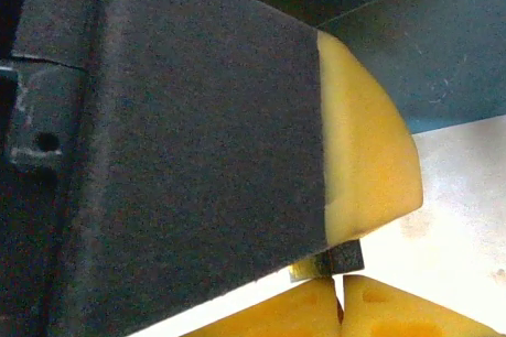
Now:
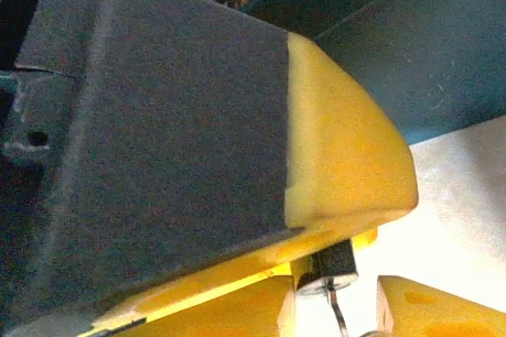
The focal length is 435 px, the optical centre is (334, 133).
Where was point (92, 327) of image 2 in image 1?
moved
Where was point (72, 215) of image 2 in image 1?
moved
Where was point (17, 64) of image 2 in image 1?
moved
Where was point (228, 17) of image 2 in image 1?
moved
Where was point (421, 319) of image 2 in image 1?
on the gripper
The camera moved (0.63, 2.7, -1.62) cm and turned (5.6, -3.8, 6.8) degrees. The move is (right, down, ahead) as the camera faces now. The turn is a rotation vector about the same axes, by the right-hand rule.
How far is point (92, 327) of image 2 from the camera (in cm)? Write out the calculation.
Match in image 1: it moved, so can't triangulate
Depth ≈ 6.4 cm
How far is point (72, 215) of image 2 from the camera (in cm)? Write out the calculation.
Match in image 1: it moved, so can't triangulate
Depth ≈ 5.5 cm
